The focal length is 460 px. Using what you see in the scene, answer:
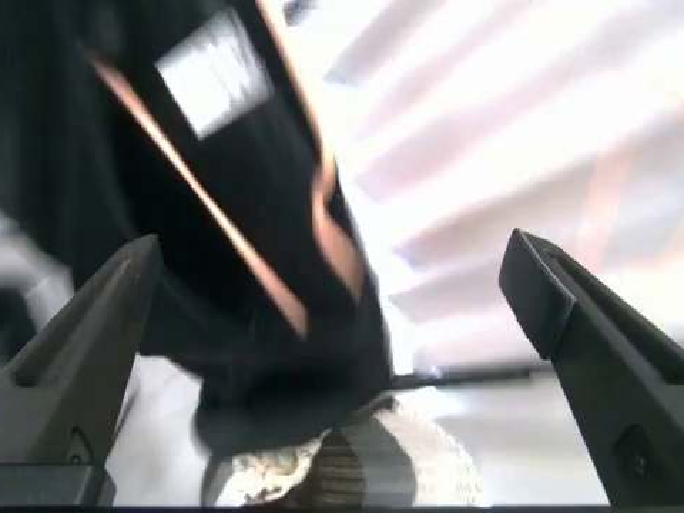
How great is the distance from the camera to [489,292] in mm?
1203

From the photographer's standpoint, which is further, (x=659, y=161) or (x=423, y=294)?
(x=423, y=294)

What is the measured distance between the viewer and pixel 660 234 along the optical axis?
0.894m

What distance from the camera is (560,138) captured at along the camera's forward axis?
98.9cm

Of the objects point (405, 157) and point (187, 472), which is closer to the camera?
point (187, 472)

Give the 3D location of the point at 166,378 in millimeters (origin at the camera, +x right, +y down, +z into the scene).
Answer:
(-411, 283, 1037)

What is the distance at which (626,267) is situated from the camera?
955mm

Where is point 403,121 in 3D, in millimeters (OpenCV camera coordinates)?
(166, -371, 1288)

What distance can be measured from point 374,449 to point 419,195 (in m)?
0.676

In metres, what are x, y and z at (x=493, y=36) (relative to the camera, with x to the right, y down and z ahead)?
(0.329, -0.483, 1.038)

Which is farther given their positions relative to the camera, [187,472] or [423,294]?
[423,294]

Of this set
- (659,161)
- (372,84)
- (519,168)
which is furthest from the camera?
(372,84)

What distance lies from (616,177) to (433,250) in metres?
0.489

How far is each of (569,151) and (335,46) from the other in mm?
756

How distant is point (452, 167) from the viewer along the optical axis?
1211 millimetres

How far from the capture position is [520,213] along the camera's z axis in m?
1.102

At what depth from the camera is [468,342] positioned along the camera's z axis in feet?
4.224

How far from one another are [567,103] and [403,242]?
566mm

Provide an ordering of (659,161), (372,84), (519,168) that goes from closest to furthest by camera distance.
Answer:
(659,161), (519,168), (372,84)

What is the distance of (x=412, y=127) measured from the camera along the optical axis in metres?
1.271

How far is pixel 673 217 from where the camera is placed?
0.873 metres

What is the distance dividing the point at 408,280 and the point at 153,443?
816mm

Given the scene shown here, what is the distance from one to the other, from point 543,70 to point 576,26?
9.5 cm
